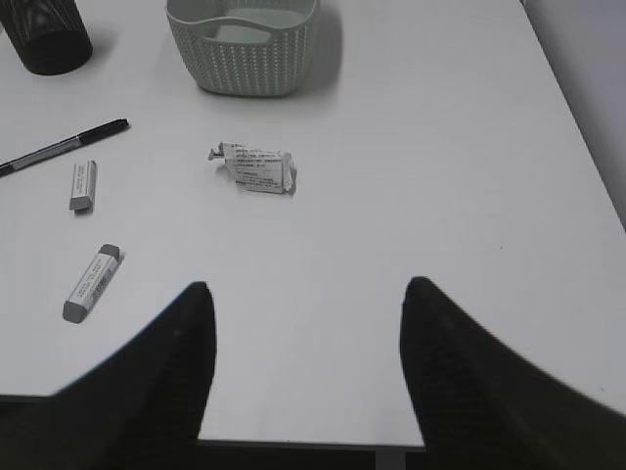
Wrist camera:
Prompt: distance camera the basket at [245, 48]
Tell me briefly.
Response: 467 mm.

Prompt: If the end effector should aim straight at the basket, what in-plane move is needed? Tell me briefly.
Response: The move is 56 mm left and 28 mm up.

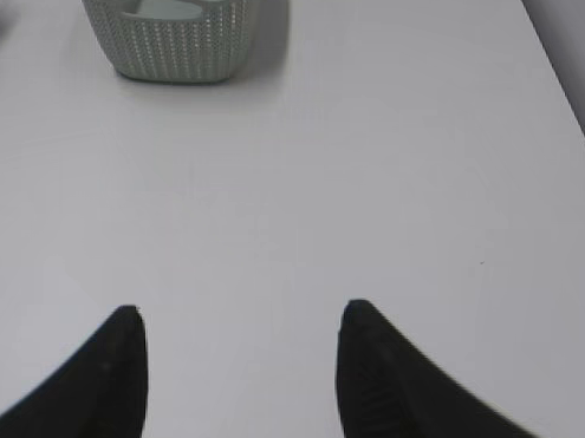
Prompt: distance camera the basket at [170, 23]
Tell me briefly.
Response: 464 mm.

Prompt: If the end effector should aim straight at the basket at [170, 23], what in-plane move is needed? Tell me briefly.
Response: The move is 52 mm left and 29 mm up.

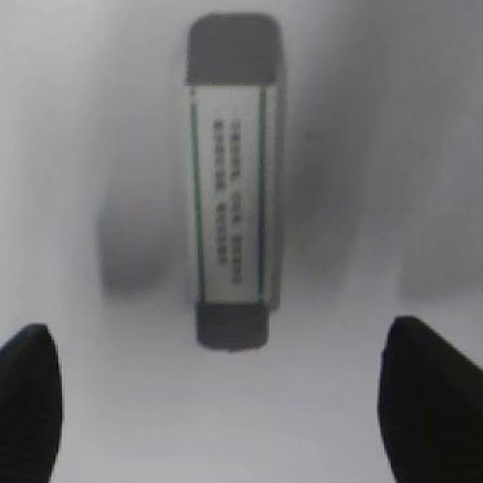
Prompt: distance camera the eraser at [234, 67]
Tell me briefly.
Response: 110 mm.

Prompt: If the end effector should aim straight at the eraser at [234, 67], what in-plane move is needed? Tell me briefly.
Response: The move is 2 mm right and 54 mm up.

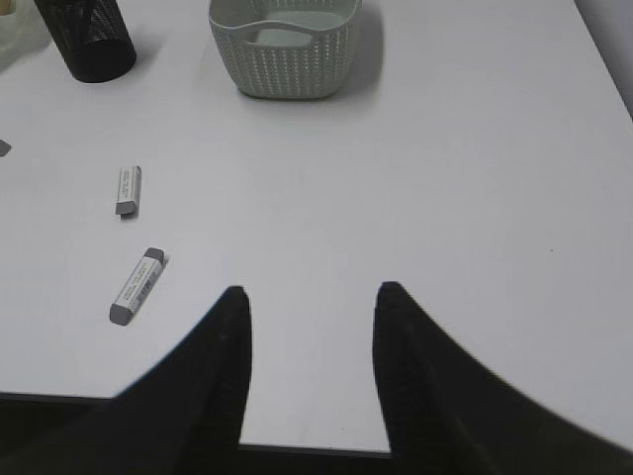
Prompt: distance camera the basket at [284, 48]
Tell me briefly.
Response: 465 mm.

Prompt: If the end effector should aim straight at the basket at [284, 48], what in-plane move is needed? Tell me briefly.
Response: The move is 21 mm left and 29 mm up.

